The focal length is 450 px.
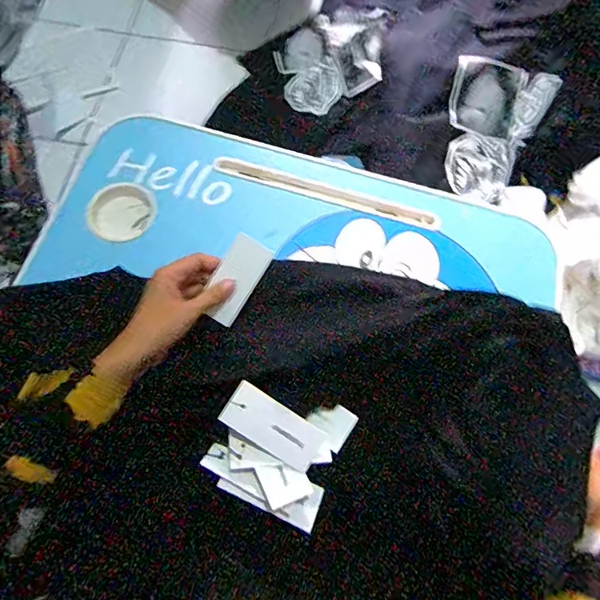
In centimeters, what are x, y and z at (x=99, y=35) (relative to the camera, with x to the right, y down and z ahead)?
(-42.2, -55.7, 95.4)

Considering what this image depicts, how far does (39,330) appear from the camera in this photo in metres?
0.460

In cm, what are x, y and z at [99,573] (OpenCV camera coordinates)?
(-17.6, 24.0, 39.7)

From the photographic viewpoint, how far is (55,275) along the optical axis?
1.603 feet

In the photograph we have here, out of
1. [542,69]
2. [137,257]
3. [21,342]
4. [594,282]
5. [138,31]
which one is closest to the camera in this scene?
[21,342]

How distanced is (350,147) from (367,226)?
38.3 cm

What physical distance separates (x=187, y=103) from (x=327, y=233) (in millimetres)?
564

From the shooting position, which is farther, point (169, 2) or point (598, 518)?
point (169, 2)

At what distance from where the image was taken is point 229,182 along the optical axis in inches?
21.84

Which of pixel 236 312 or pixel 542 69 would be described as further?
pixel 542 69

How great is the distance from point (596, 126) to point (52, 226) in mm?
860

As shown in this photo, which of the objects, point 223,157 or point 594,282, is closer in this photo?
point 223,157

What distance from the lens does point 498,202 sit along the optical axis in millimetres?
791

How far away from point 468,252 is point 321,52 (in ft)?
2.015

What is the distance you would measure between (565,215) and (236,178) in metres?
0.612

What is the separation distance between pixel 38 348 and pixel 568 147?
0.877 metres

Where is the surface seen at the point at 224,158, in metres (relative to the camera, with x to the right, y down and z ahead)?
(-0.094, -0.177, 0.564)

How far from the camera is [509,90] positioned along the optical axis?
2.615 feet

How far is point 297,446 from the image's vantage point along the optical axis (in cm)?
40.2

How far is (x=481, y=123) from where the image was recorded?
0.795 metres

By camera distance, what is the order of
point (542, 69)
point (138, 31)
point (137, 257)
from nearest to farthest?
point (137, 257) → point (542, 69) → point (138, 31)

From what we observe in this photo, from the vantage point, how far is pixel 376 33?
2.941 feet

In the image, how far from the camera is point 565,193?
82.0 centimetres
